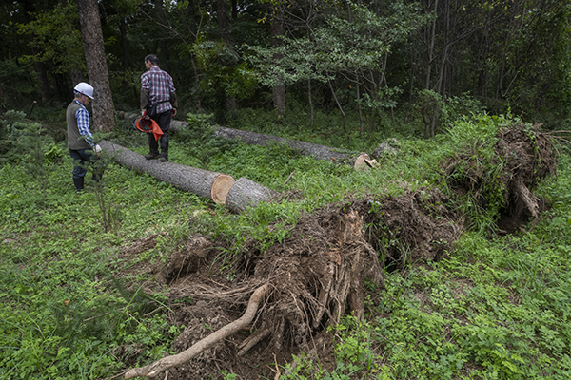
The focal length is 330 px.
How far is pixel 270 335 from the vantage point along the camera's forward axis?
2.88m

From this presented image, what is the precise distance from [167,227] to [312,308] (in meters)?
2.69

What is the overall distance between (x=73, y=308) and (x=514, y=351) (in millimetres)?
3675

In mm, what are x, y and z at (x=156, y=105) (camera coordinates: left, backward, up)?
(2524, -6512, 1649)

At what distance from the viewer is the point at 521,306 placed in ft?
10.5

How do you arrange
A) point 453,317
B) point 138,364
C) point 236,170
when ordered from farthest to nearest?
point 236,170, point 453,317, point 138,364

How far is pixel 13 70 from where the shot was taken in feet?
38.3

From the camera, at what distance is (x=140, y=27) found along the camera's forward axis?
1432cm

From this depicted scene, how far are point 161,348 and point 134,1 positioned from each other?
12.6 metres

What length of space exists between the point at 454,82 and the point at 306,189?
45.5 ft

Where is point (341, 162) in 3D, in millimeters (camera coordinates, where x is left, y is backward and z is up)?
(-1209, -7223, 589)

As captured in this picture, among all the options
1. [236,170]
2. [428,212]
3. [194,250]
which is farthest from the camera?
[236,170]

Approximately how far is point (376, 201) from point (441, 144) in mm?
3323

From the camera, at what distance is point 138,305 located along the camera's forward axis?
2.98 metres

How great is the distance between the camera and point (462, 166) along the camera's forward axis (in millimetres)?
5055

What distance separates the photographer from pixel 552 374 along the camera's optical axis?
2.52m

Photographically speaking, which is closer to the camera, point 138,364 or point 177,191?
point 138,364

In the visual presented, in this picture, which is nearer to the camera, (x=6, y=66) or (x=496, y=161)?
(x=496, y=161)

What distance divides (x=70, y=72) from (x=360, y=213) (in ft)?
51.1

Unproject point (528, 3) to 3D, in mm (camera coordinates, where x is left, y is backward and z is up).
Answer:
(-7515, -10281, 5780)

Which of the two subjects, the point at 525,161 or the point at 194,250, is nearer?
the point at 194,250

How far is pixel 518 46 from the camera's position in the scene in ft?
34.3

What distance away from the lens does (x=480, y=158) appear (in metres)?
5.07
